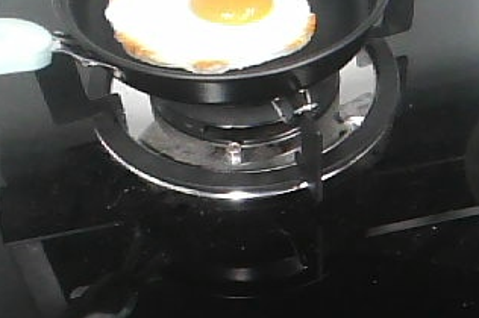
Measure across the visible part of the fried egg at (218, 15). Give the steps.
Physical size ≈ 10.2 cm
Edge pixels: (106, 15), (313, 15)
Size in pixels = 313 − 106 = 207 px
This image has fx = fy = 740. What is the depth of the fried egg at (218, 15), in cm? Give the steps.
Distance = focal length × physical size / size in pixels = 740 × 10.2 / 207 = 36.5 cm
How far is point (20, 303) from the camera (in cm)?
34.1
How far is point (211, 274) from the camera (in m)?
0.351
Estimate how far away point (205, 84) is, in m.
0.314
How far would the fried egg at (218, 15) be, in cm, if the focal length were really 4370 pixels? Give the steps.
Distance = focal length × physical size / size in pixels = 4370 × 10.2 / 207 = 215.3 cm
